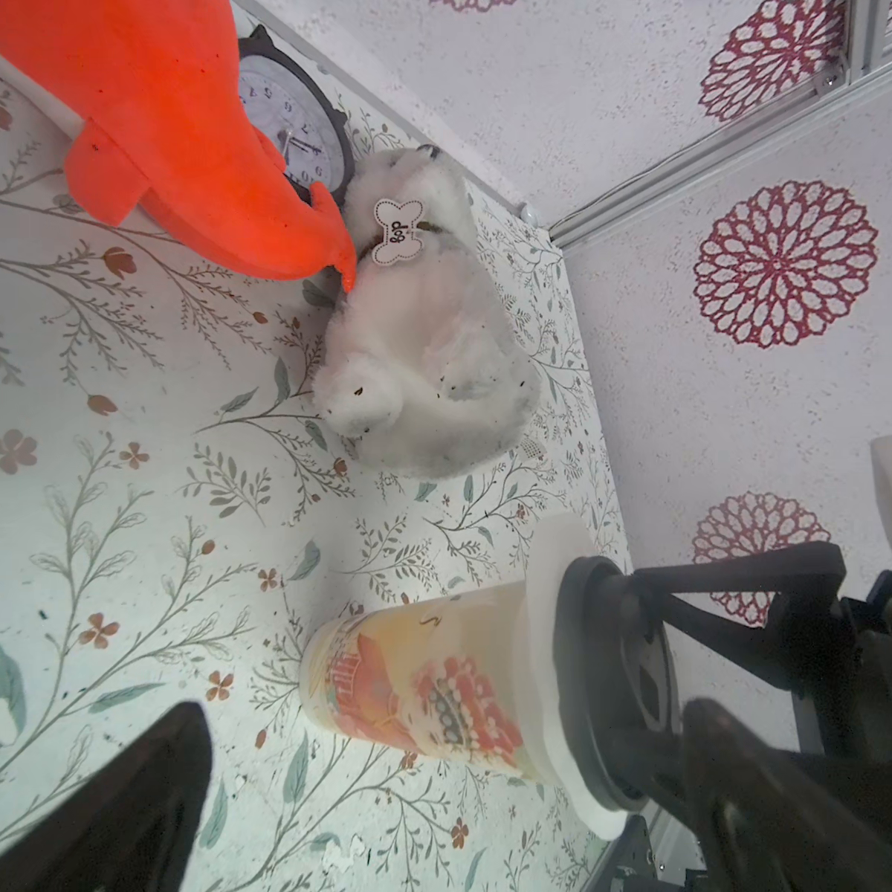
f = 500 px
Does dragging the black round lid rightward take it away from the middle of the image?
yes
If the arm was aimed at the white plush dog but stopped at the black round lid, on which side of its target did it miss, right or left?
right
